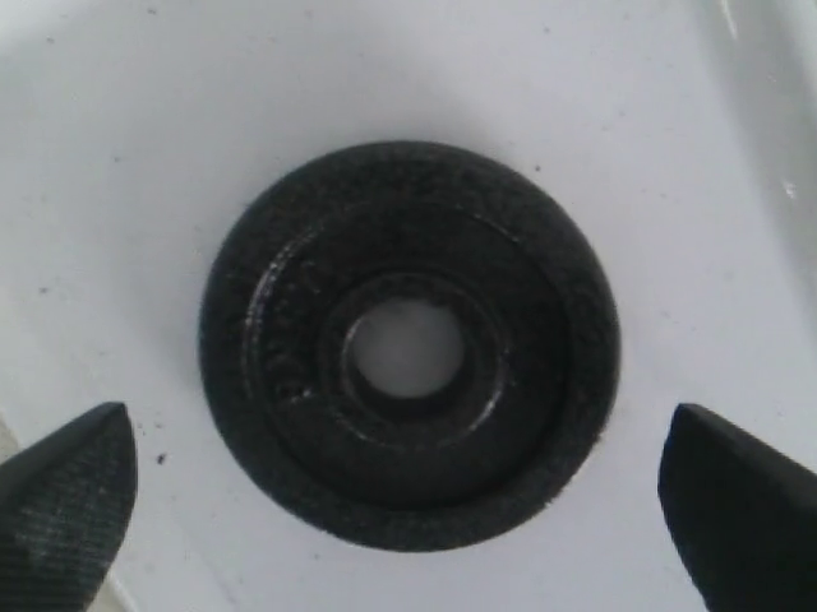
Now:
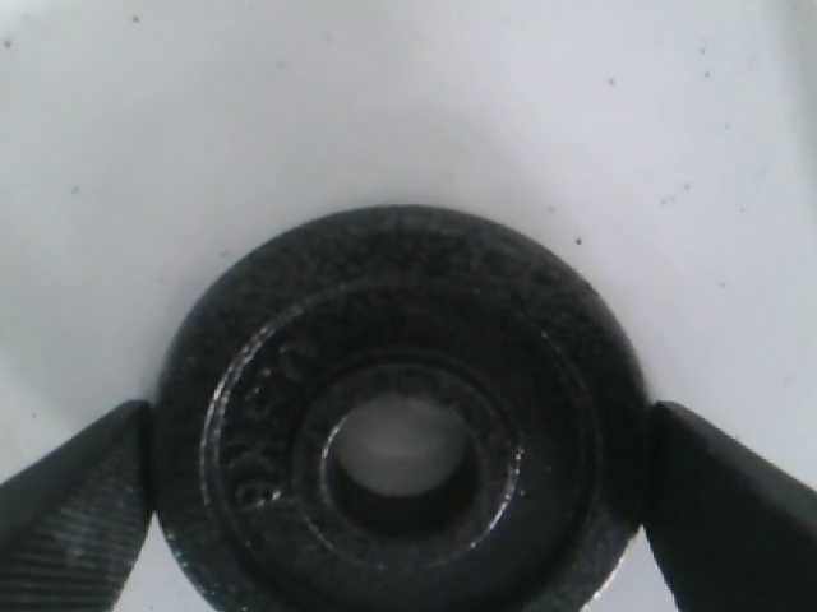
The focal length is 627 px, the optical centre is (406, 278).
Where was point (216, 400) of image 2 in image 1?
[252, 311]
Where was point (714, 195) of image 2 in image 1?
[643, 119]
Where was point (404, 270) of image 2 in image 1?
[396, 193]
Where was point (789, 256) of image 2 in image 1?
[711, 164]
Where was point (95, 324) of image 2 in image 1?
[153, 269]
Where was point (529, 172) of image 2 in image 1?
[492, 114]
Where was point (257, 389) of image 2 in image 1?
[285, 301]
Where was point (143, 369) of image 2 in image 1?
[194, 303]
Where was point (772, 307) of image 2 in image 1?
[703, 208]
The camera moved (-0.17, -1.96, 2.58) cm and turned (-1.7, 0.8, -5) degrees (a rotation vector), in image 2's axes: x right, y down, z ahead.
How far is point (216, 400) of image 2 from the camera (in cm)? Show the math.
Same point in image 1: (252, 311)
Lens distortion: small
Without the rotation = (252, 311) rotated by (1.7, -0.8, 5) degrees = (241, 279)
Parallax in y = 279 - 400 = -121 px
Pixels from centre = 279 - 278 = 1 px
Depth = (focal length * move down - pixels from centre * move ahead) / parallax = (627 * (-1.96) - 1 * 2.58) / (-121) = (-1228.92 - 2.58) / (-121) = -1231.5 / (-121) = 10.2 cm
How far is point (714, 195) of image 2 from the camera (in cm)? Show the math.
Same point in image 1: (643, 119)
Lens distortion: small
Without the rotation = (643, 119) rotated by (1.7, -0.8, 5) degrees = (649, 121)
Parallax in y = 121 - 195 = -74 px
Pixels from centre = 121 - 278 = -157 px
Depth = (focal length * move down - pixels from centre * move ahead) / parallax = (627 * (-1.96) - (-157) * 2.58) / (-74) = (-1228.92 - (-405.06)) / (-74) = -823.86 / (-74) = 11.1 cm
